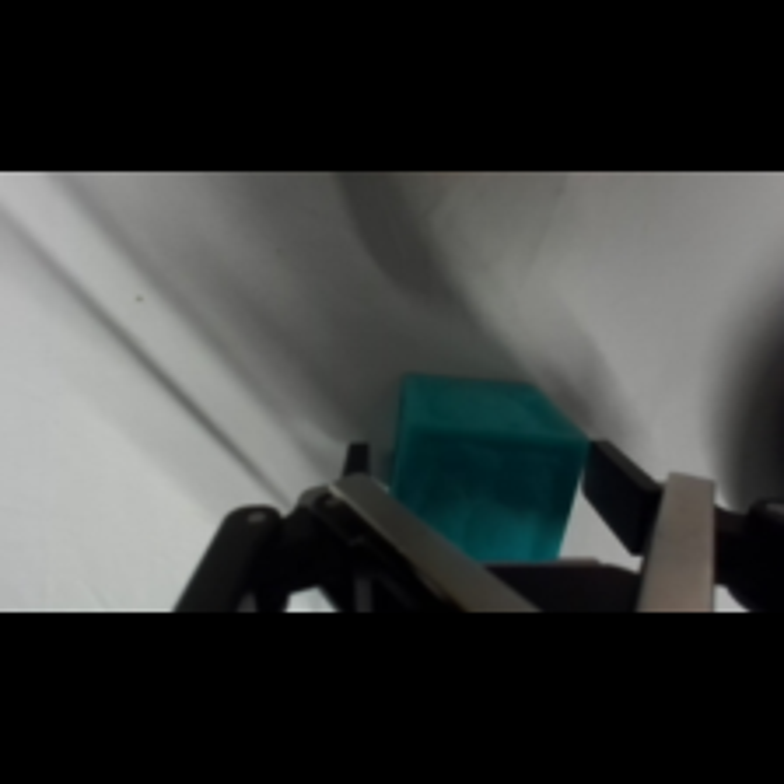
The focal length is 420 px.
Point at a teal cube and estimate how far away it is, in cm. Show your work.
Location: (495, 470)
Edges: (398, 461), (579, 481)
Size in the image = sqrt((579 - 398)^2 + (481 - 461)^2) = 182 px
Real size: about 5.6 cm
Depth = focal length * real size / size in the image = 420 * 5.6 / 182 = 12.9 cm
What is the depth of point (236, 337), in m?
0.164
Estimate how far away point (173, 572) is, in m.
0.198
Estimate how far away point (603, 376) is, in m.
0.169
